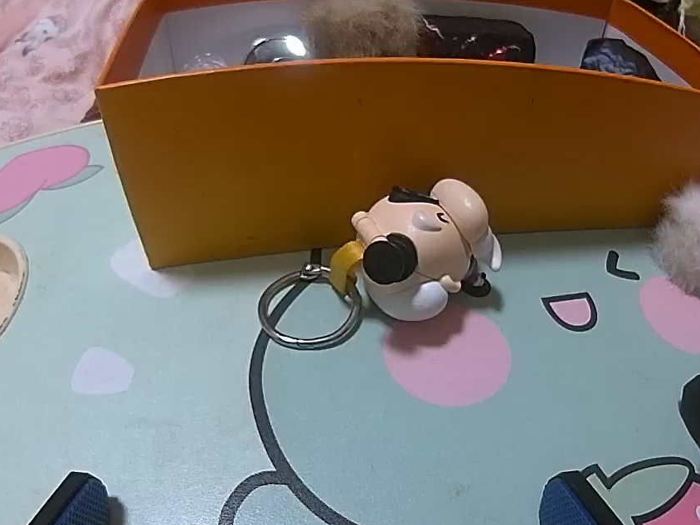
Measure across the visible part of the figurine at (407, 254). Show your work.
Physical size ≈ 4.6 cm
Edge pixels: (333, 285), (488, 222)
Apparent size = √((488 - 333)² + (285 - 222)²) = 167 px
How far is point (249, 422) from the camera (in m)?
0.124
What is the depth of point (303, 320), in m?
0.144
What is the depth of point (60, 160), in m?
0.204
